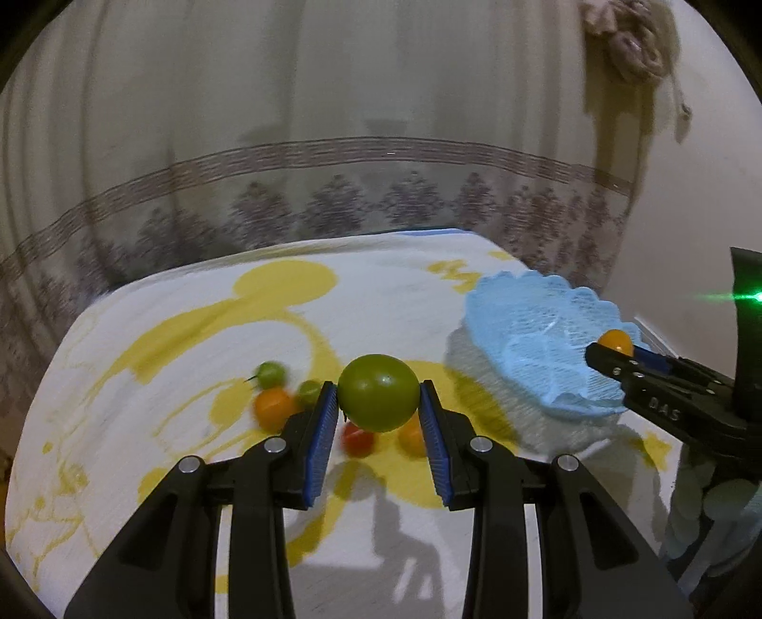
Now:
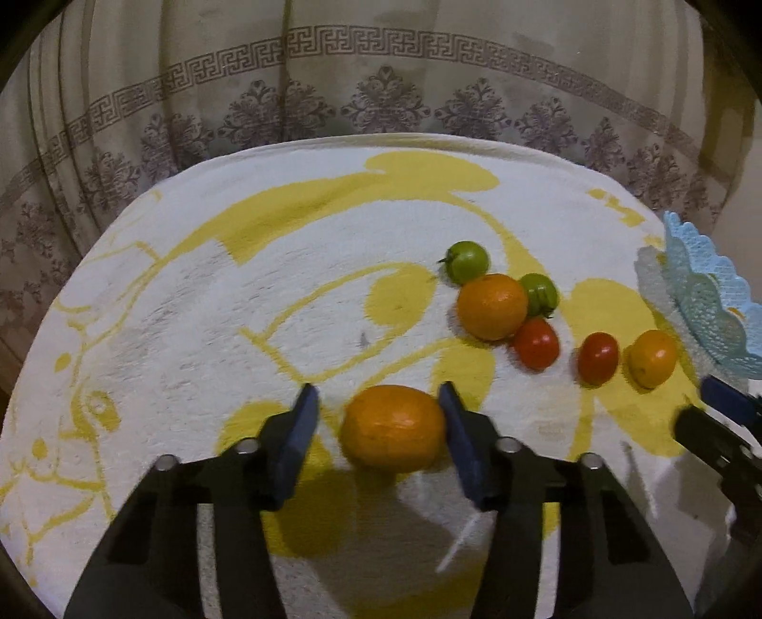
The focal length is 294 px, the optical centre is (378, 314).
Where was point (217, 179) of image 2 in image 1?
[132, 307]
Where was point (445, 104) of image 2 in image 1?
[307, 206]
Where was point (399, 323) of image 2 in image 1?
[226, 421]
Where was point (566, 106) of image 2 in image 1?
[427, 176]
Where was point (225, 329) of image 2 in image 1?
[139, 428]
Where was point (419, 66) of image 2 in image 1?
[280, 177]
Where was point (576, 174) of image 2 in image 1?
[423, 249]
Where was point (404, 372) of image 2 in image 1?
[224, 452]
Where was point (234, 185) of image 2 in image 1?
[142, 315]
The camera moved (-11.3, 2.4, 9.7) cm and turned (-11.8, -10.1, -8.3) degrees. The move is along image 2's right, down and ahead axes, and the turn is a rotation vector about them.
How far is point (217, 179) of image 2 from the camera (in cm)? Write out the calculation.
Match in image 1: (132, 307)
Lens distortion: too large to triangulate
Depth by eye ≈ 27.6 cm
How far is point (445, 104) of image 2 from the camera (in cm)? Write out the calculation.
Match in image 1: (307, 206)
Lens distortion: too large to triangulate
Depth by eye ≈ 37.1 cm
